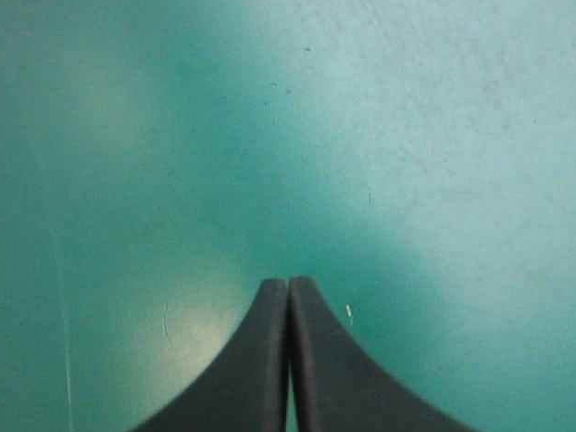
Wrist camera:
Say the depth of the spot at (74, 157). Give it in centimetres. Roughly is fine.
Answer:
31 cm from the camera.
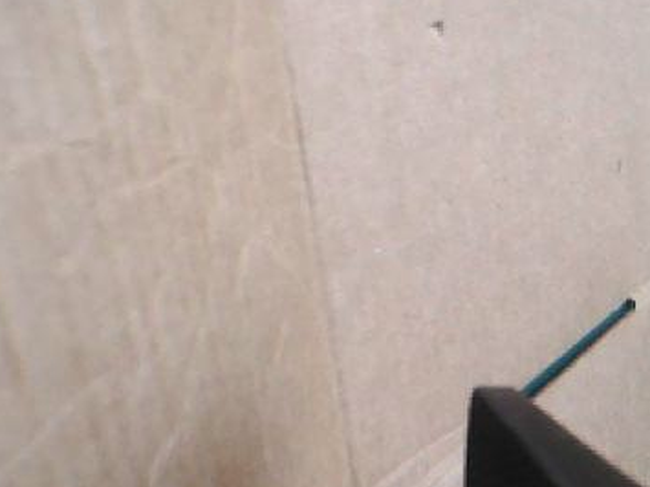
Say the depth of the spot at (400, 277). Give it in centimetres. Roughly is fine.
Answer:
18 cm from the camera.
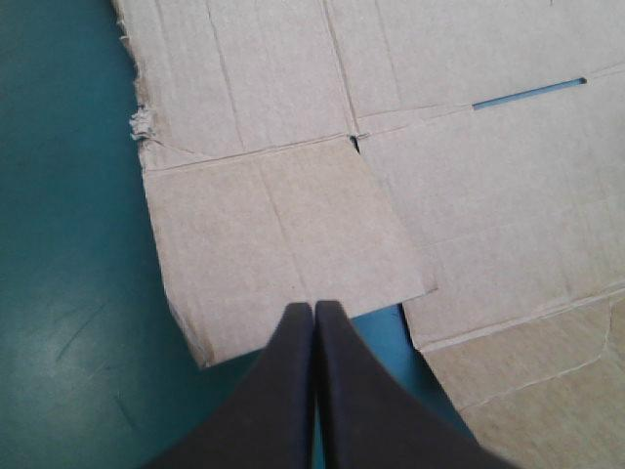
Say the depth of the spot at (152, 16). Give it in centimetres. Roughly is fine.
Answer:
22 cm from the camera.
